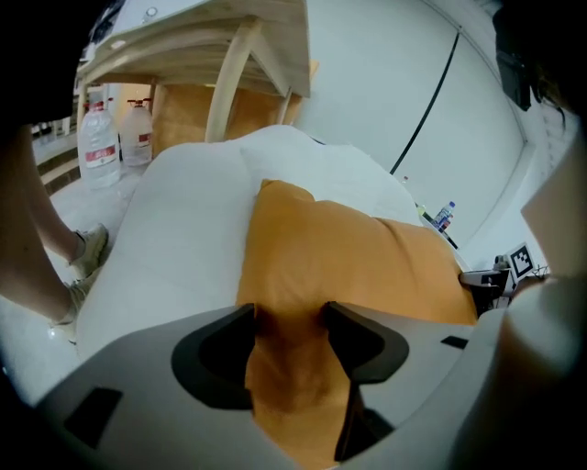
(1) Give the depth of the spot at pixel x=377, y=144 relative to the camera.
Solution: The camera sees the spot at pixel x=377, y=144 at a depth of 35.6 inches.
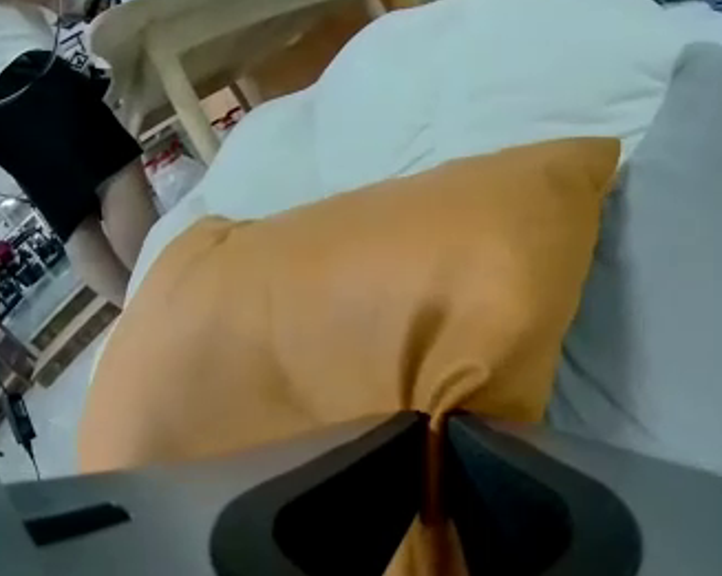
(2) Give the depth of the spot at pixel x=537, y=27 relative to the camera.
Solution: The camera sees the spot at pixel x=537, y=27 at a depth of 7.9 inches.
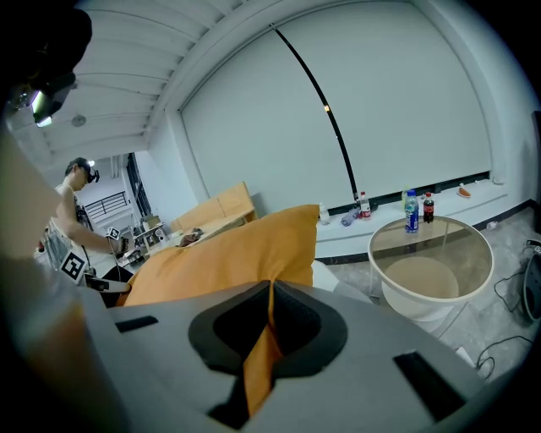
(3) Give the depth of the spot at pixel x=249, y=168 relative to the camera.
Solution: The camera sees the spot at pixel x=249, y=168 at a depth of 51.8 inches.
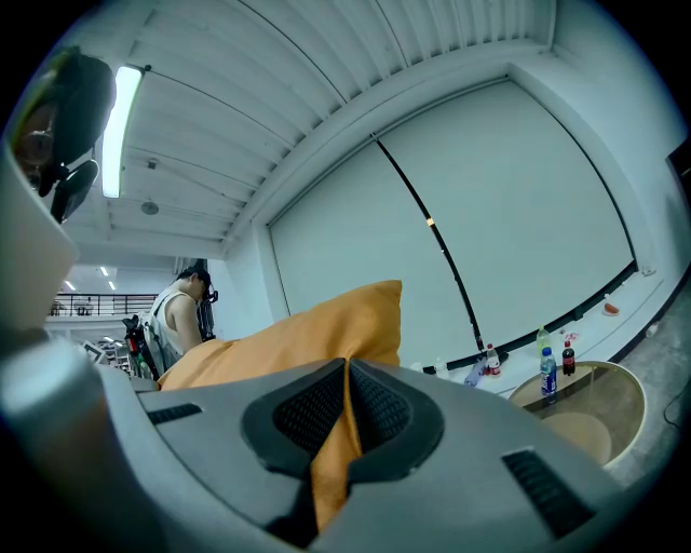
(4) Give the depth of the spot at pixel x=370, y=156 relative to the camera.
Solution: The camera sees the spot at pixel x=370, y=156 at a depth of 52.5 inches.
